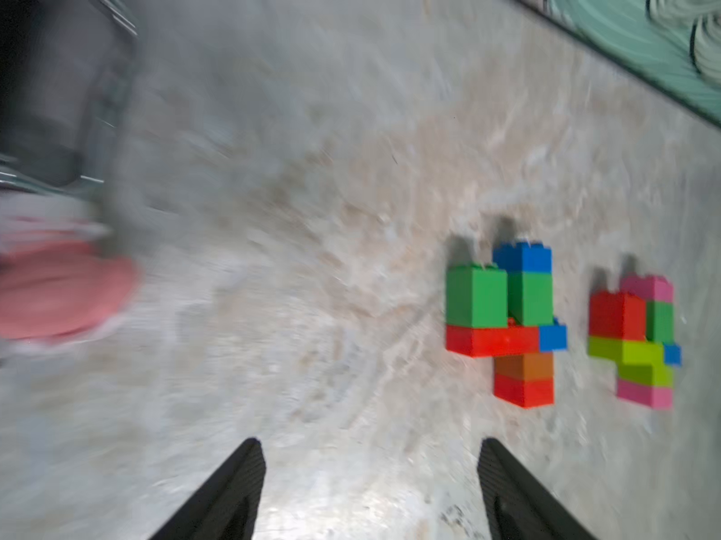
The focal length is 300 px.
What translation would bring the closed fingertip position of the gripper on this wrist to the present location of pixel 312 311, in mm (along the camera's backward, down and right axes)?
(-110, -26, -35)

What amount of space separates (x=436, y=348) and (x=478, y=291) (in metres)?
0.054

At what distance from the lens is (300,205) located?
206 millimetres

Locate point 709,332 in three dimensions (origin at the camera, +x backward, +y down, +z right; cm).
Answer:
(-37.0, 7.5, 44.9)

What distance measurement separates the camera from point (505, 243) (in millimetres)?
264

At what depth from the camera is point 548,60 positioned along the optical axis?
296 millimetres

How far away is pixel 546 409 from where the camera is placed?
271 millimetres

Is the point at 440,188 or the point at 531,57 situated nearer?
the point at 440,188

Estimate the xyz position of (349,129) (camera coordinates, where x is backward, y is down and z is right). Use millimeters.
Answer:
(-220, -95, -7)

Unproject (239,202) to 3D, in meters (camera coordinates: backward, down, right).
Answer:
(-0.193, -0.039, -0.075)

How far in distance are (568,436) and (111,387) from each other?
36.1 cm

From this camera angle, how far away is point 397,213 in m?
0.230

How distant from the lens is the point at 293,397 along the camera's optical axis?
0.643ft

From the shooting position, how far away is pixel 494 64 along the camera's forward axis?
0.272 metres

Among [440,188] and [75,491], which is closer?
[75,491]

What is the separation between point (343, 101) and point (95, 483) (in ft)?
0.849

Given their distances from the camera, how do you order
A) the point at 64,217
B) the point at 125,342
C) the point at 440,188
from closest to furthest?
the point at 64,217 → the point at 125,342 → the point at 440,188

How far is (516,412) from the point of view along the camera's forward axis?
259 mm

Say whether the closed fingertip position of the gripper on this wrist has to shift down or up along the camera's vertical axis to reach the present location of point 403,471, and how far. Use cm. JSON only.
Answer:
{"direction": "down", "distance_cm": 8.6}

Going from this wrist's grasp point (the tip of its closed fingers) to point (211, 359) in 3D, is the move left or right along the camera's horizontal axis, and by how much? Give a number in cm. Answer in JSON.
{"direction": "left", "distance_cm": 9.1}

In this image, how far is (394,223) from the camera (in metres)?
0.229

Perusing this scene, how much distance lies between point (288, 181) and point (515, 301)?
18.9 cm

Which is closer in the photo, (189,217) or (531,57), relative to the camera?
(189,217)

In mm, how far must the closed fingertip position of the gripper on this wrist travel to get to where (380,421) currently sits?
131

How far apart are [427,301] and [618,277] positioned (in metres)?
0.240

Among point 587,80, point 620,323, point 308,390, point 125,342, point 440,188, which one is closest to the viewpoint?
point 125,342

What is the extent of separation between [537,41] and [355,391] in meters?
0.348
